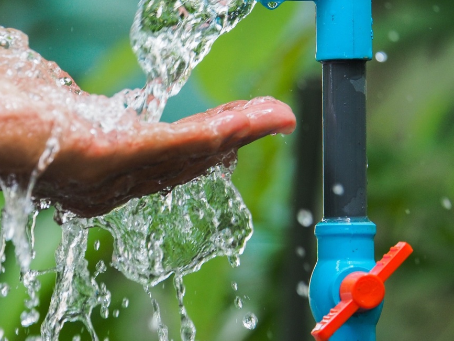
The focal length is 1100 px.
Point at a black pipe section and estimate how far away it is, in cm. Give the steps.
Position in the image: (344, 140)
Endpoints: (344, 60), (344, 217)
Span in pixels = 217 - 60 = 157 px
Physical span: about 7.6 cm
Distance = focal length * physical span / span in pixels = 1100 * 7.6 / 157 = 53.2 cm
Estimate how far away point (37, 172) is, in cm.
48.0
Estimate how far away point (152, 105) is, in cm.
59.1
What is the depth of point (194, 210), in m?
0.591
